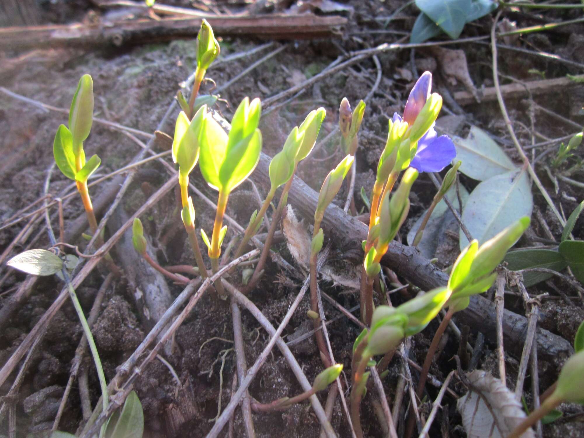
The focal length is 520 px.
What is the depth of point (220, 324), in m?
0.20
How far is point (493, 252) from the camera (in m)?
0.14
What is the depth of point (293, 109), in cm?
28.3
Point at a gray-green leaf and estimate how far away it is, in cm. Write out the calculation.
Location: (496, 205)
Endpoints: (459, 239), (528, 177)
Span in the image = √((528 − 459)² + (239 − 177)²) = 93 px
Real span ≈ 4.0 cm
Depth = focal length × real span / span in the image = 520 × 4.0 / 93 = 22.4 cm
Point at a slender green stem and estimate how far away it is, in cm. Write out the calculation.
Location: (316, 307)
Endpoints: (314, 222), (325, 366)
Span in the image = √((325 − 314)² + (366 − 222)²) = 144 px
Real span ≈ 5.0 cm
Depth = focal length × real span / span in the image = 520 × 5.0 / 144 = 18.1 cm
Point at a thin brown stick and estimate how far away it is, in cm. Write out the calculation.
Location: (499, 325)
Endpoints: (499, 274), (505, 385)
Span in the image = √((505 − 499)² + (385 − 274)²) = 111 px
Real span ≈ 3.7 cm
Depth = focal length × real span / span in the image = 520 × 3.7 / 111 = 17.3 cm
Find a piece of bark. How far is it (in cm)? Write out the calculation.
Location: (417, 269)
Endpoints: (253, 171), (566, 356)
Span in the image = √((566 − 253)² + (356 − 171)²) = 364 px
Real span ≈ 13.0 cm
Depth = focal length × real span / span in the image = 520 × 13.0 / 364 = 18.6 cm
